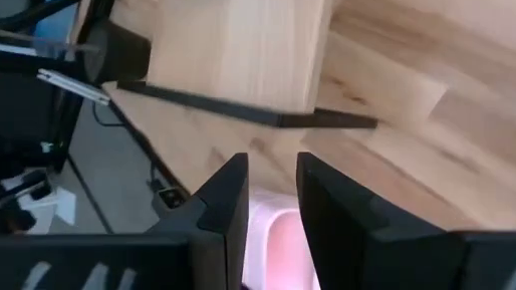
> I need to point straight at the pink slide located at column 279, row 240. How much left/right, how much up/down?
1. right 2.3 centimeters and up 18.7 centimeters 2. left 2.3 centimeters and down 18.7 centimeters 3. right 2.3 centimeters and down 18.7 centimeters 4. left 2.3 centimeters and up 18.7 centimeters
3
> How far is it, along the gripper's heading, from the fingertips to the pink slide located at column 279, row 240?
1. 9.0 centimeters 2. 17.2 centimeters
2
